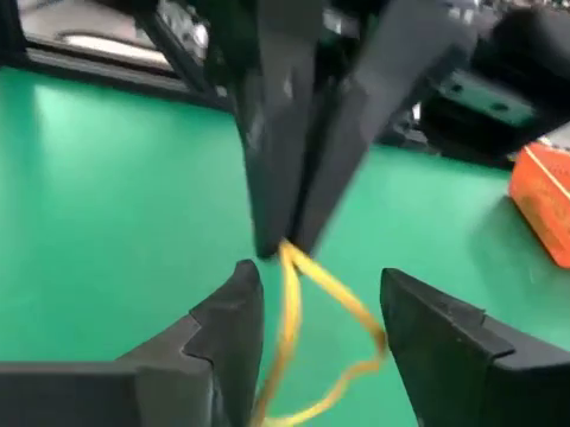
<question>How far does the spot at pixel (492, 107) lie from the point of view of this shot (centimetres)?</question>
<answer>It's roughly 14.1 cm from the lens.</answer>
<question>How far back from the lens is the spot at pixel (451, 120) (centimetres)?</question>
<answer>Somewhere near 16.0 cm.</answer>
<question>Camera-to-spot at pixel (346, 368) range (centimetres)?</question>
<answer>I'd say 22.5 cm.</answer>
